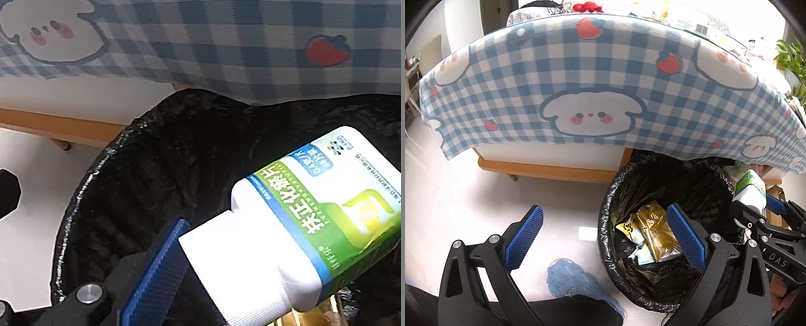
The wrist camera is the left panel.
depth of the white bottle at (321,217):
3.6 inches.
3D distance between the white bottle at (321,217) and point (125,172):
8.3 inches.
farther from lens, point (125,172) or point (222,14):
Point (125,172).
